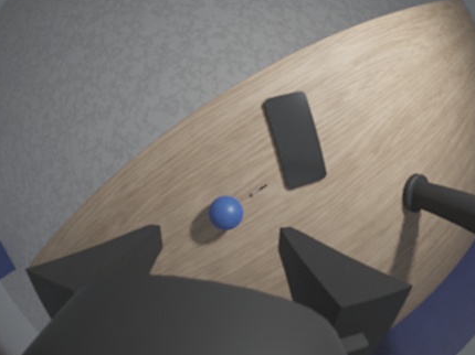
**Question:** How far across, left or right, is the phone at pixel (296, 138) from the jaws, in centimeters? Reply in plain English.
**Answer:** Relative to the jaws, the side-to-side position of the phone at pixel (296, 138) is 11.2 centimeters to the right.

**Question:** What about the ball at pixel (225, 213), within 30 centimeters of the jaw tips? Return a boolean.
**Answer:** true

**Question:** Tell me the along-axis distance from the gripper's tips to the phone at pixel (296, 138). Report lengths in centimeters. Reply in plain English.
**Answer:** The forward distance from the fingertips along the gripper's axis to the phone at pixel (296, 138) is 22.3 centimeters.

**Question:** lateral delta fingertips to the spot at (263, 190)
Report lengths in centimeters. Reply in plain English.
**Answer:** Measured sideways from the fingers, the position of the spot at (263, 190) is 5.8 centimeters to the right.

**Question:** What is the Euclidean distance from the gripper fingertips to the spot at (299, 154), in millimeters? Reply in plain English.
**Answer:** The spot at (299, 154) sits 254 millimeters from the gripper's fingertips.

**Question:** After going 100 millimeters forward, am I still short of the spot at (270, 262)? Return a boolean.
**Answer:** true

